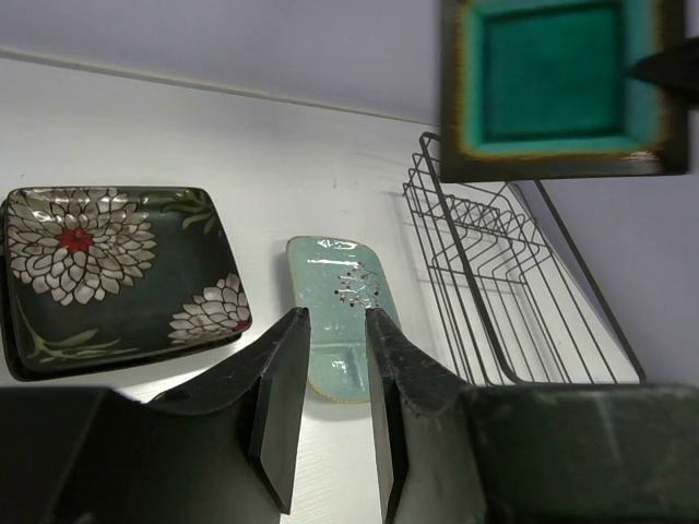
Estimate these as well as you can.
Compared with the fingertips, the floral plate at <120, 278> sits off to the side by 21.3 cm left.
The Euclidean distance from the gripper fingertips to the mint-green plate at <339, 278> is 39.1 cm.
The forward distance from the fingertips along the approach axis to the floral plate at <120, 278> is 16.5 cm.
